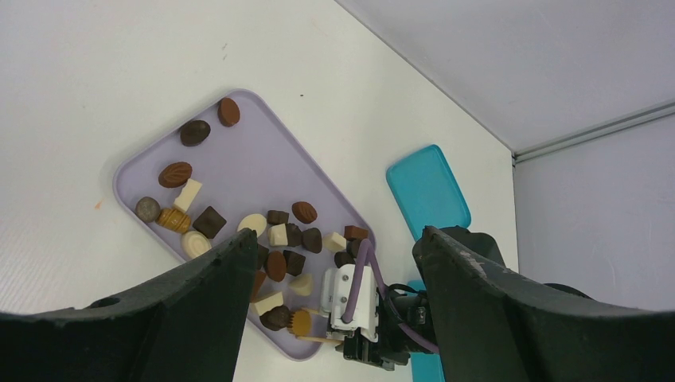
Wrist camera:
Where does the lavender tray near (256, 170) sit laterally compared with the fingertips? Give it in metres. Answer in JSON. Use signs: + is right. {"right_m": -0.107}
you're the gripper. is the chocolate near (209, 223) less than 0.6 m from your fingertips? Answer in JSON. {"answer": true}
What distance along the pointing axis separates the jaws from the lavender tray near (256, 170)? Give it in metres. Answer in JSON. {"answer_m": 0.221}
